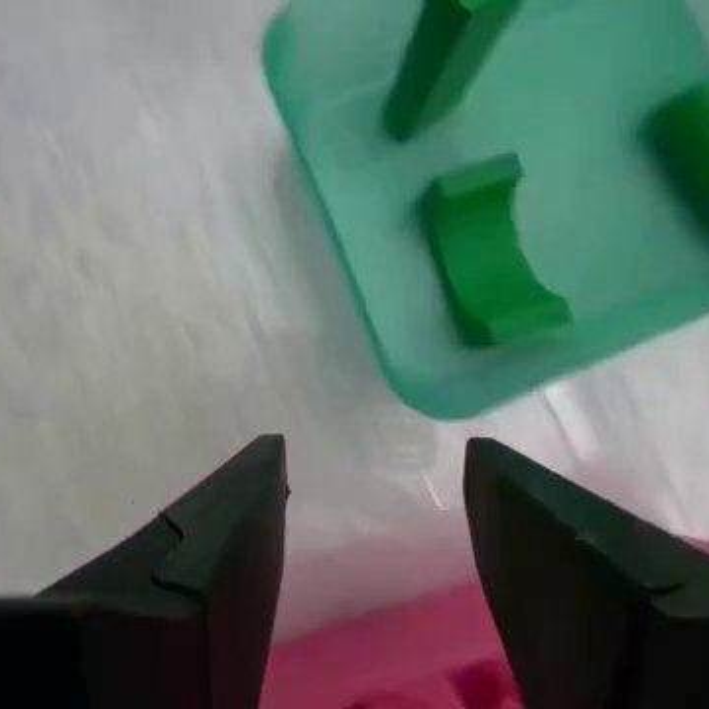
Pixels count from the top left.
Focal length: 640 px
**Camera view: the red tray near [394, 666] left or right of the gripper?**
It's right for the red tray near [394, 666].

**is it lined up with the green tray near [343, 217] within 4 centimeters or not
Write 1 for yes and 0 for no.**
1

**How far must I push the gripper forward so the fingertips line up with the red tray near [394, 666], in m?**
It's 0.055 meters.

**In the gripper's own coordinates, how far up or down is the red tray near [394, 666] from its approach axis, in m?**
Move the gripper 0.104 meters down.

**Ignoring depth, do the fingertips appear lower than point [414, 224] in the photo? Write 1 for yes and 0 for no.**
1.

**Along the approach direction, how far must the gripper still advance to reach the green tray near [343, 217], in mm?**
Approx. 154 millimeters.

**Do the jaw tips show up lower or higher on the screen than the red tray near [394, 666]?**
In the photo, the jaw tips appear higher than the red tray near [394, 666].

